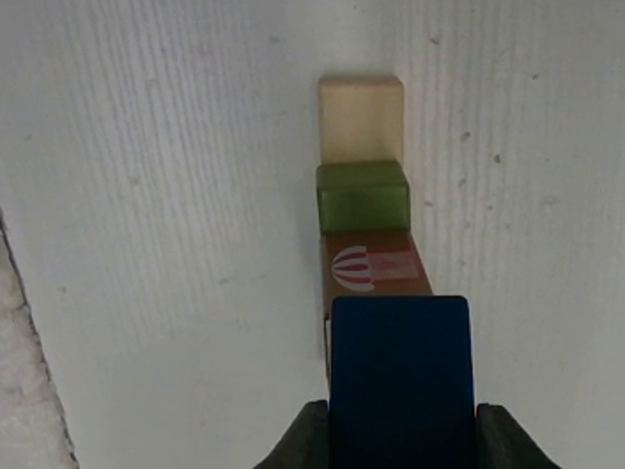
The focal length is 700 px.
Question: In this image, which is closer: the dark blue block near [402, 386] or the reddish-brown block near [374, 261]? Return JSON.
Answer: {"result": "dark blue block"}

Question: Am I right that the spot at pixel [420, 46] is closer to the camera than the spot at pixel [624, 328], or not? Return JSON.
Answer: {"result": true}

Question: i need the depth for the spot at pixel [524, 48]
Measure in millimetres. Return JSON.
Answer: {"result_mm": 251}

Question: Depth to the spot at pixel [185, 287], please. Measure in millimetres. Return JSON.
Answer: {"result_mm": 281}

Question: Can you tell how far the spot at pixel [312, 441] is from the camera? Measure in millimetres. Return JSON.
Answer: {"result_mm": 116}

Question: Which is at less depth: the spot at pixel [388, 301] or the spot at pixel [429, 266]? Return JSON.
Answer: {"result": "spot at pixel [388, 301]"}

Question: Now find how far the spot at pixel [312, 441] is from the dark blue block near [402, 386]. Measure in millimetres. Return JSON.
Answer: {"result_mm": 24}

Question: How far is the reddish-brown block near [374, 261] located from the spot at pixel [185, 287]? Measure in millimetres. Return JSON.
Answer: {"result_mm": 103}

